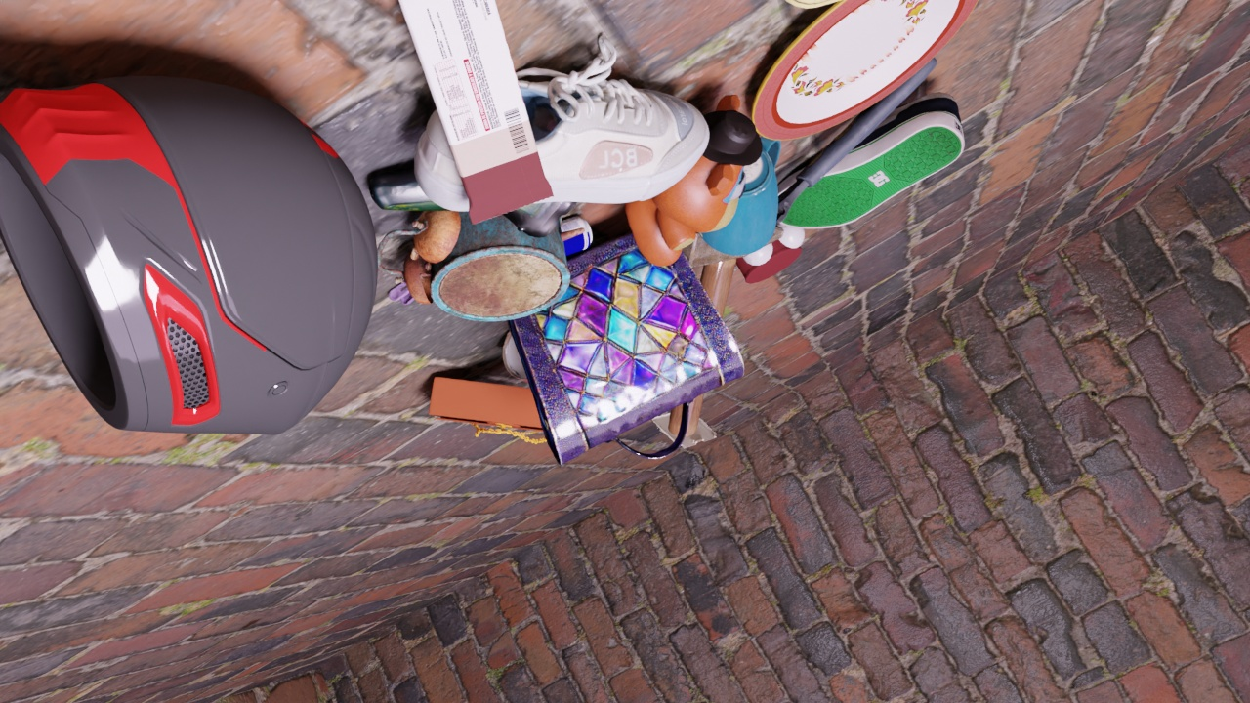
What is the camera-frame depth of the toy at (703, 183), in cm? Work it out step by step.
Opposite edges: (754, 124), (640, 251)
Physical size parallel to the image plane ≈ 14.9 cm
Size in pixels = sqrt((754 - 640)^2 + (251 - 124)^2) = 171 px
Focal length ≈ 900 px
Depth = focal length * physical size / size in pixels = 900 * 14.9 / 171 = 78.4 cm
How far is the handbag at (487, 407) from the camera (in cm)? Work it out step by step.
Opposite edges: (429, 402), (539, 417)
Physical size parallel to the image plane ≈ 13.6 cm
Size in pixels = sqrt((539 - 429)^2 + (417 - 402)^2) = 111 px
Depth = focal length * physical size / size in pixels = 900 * 13.6 / 111 = 110.3 cm
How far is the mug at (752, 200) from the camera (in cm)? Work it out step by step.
Opposite edges: (780, 143), (714, 250)
Physical size parallel to the image plane ≈ 12.6 cm
Size in pixels = sqrt((780 - 714)^2 + (250 - 143)^2) = 126 px
Depth = focal length * physical size / size in pixels = 900 * 12.6 / 126 = 90.0 cm
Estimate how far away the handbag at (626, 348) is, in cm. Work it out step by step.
Opposite edges: (527, 381), (705, 292)
Physical size parallel to the image plane ≈ 20.3 cm
Size in pixels = sqrt((705 - 527)^2 + (381 - 292)^2) = 199 px
Depth = focal length * physical size / size in pixels = 900 * 20.3 / 199 = 91.8 cm
